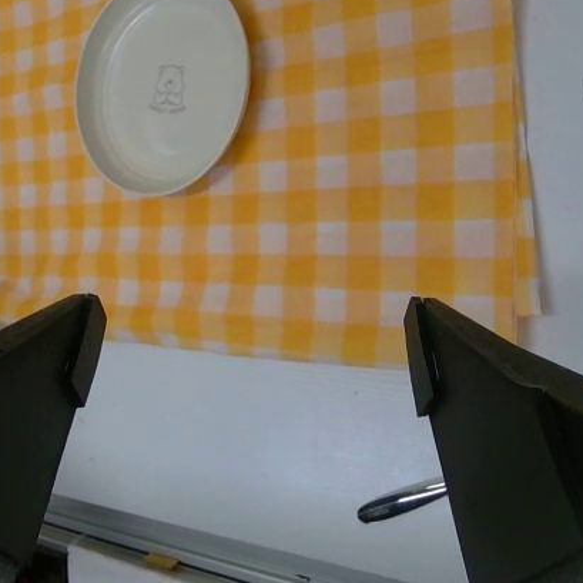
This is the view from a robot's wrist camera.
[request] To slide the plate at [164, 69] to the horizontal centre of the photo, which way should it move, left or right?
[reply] Right.
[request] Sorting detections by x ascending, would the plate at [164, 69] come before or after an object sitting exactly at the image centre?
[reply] Before.
